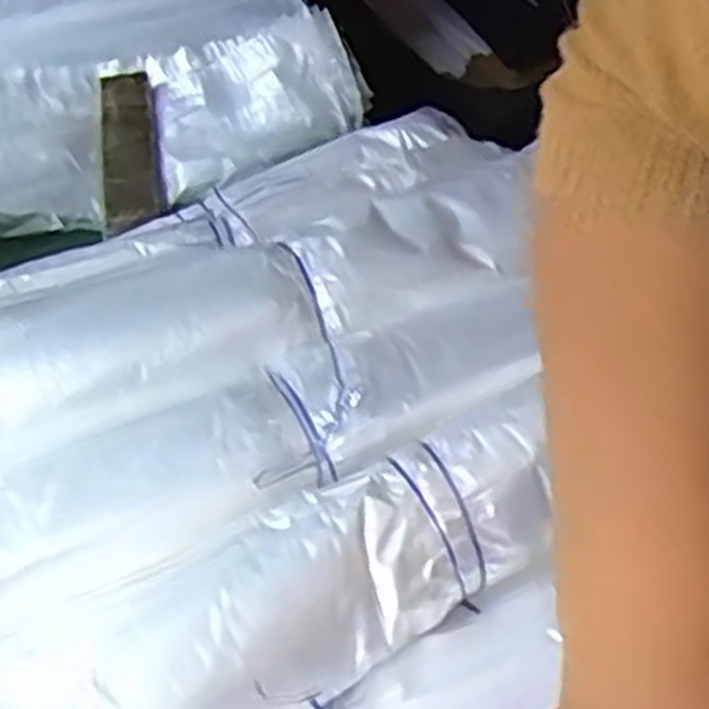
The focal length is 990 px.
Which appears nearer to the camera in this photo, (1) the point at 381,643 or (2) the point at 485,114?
(1) the point at 381,643

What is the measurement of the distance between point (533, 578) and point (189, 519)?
15.6cm

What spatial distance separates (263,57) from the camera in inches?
30.21

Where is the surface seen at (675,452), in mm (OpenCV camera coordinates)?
(95, 29, 292)

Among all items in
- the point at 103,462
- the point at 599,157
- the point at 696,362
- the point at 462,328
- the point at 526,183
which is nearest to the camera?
the point at 696,362

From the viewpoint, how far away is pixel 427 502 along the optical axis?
0.43 metres

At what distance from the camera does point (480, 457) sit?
0.44 metres

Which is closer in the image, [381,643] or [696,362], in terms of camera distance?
[696,362]

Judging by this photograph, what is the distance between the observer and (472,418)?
0.45 metres

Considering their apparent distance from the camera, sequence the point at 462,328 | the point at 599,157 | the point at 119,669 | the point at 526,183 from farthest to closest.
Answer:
the point at 526,183, the point at 462,328, the point at 119,669, the point at 599,157

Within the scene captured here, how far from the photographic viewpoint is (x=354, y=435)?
464 mm

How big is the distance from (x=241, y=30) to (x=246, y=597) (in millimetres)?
654

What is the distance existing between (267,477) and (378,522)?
56 millimetres

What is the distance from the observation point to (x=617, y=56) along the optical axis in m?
0.32

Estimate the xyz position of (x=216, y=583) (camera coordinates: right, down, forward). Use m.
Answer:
(-0.055, 0.091, 0.400)

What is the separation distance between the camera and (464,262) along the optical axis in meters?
0.54

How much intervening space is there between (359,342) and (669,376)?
8.63 inches

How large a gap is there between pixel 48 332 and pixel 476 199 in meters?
0.24

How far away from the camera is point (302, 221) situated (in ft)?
1.86

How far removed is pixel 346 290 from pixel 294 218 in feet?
0.24

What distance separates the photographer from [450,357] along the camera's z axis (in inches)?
19.44

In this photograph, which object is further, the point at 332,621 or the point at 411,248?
the point at 411,248

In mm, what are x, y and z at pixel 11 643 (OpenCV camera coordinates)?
(-147, 123, 432)
